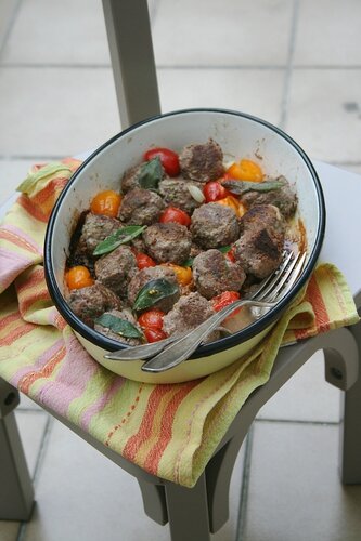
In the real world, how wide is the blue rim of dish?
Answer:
22 cm
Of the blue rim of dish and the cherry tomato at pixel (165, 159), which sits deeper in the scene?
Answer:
The cherry tomato
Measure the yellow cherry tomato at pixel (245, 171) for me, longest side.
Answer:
3 cm
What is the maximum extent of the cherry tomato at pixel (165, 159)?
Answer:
3 cm
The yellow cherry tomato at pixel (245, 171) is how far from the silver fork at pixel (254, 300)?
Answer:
17 cm
